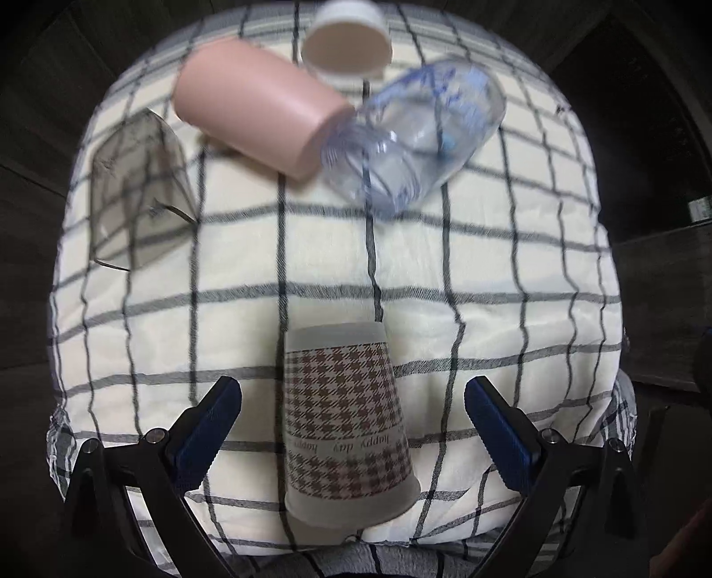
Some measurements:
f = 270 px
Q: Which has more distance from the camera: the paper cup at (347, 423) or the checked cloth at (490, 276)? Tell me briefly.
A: The checked cloth, I'd say.
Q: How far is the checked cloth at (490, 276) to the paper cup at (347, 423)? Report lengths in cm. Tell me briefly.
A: Just about 13.9 centimeters.
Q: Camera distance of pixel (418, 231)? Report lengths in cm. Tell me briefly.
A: It's about 17.4 centimeters away.
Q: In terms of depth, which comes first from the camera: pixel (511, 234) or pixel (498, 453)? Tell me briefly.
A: The nearer one is pixel (498, 453).
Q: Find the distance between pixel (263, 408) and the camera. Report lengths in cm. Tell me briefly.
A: Around 15.8 centimeters.
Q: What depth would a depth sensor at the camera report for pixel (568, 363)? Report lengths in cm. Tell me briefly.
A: Maybe 17.8 centimeters.
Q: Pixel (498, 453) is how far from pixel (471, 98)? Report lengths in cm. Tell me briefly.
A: ~16.9 centimeters
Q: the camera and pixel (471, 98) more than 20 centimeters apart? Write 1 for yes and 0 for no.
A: 0
